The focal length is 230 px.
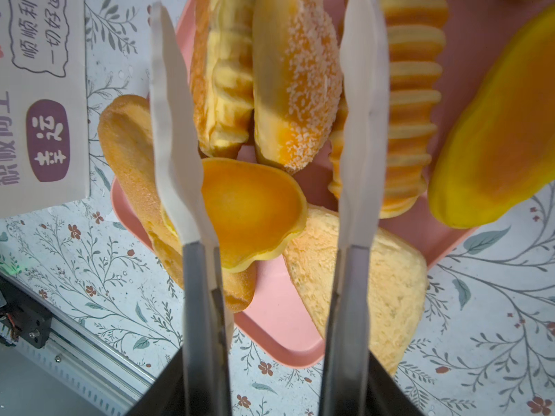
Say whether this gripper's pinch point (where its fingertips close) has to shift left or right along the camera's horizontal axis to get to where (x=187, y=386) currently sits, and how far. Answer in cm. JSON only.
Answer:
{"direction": "left", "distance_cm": 2.2}

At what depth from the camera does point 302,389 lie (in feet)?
0.87

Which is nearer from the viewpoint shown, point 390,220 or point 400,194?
point 400,194

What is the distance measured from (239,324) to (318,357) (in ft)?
0.28

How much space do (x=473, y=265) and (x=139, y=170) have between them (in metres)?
0.27

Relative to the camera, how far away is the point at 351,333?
0.204 ft

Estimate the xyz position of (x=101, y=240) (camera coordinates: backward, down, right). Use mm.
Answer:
(-279, 37, -213)

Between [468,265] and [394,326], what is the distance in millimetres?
87

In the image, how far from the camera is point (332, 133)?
0.533ft

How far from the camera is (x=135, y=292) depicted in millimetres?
288

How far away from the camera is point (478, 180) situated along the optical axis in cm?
14.1

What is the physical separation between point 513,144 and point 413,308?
0.354 feet

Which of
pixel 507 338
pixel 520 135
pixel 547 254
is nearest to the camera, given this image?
pixel 520 135

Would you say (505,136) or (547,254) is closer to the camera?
(505,136)

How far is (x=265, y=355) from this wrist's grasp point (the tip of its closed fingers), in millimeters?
202

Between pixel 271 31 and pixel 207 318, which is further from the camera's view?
pixel 271 31

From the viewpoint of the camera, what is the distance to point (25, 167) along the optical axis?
0.20 meters

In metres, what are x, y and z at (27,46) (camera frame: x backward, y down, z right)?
(-0.175, -0.117, -0.193)

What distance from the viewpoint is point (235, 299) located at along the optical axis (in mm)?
210

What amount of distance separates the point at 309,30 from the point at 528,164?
0.457 ft

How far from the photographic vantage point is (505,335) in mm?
201

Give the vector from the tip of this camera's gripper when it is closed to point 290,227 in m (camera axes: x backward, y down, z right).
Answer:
(-0.052, -0.037, 0.010)

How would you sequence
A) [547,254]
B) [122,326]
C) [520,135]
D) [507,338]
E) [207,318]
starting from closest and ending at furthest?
[207,318] < [520,135] < [547,254] < [507,338] < [122,326]

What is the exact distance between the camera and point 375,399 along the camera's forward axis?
0.06 m

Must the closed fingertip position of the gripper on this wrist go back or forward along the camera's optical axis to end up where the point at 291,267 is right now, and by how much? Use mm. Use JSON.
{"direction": "forward", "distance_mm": 88}

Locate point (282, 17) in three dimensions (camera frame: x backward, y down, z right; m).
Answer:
(-0.106, -0.083, 0.002)

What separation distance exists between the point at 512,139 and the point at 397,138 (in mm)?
60
